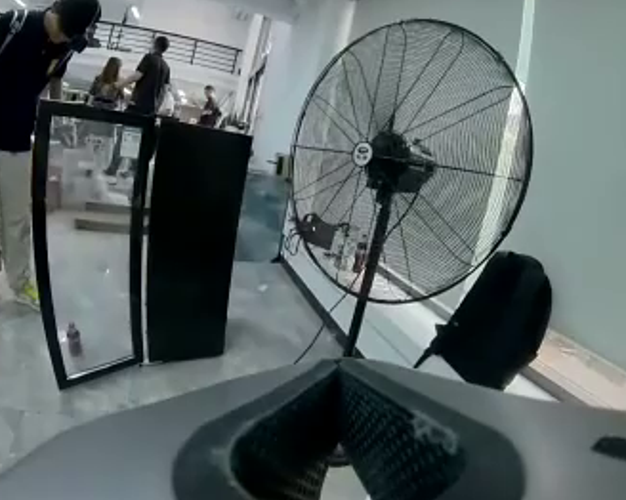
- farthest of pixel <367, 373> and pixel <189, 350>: pixel <189, 350>
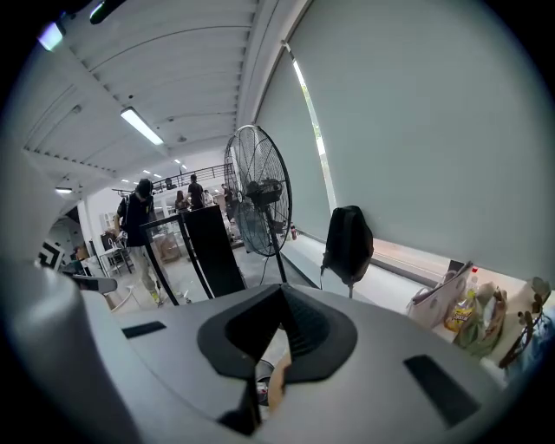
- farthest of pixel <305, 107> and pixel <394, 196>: pixel <305, 107>
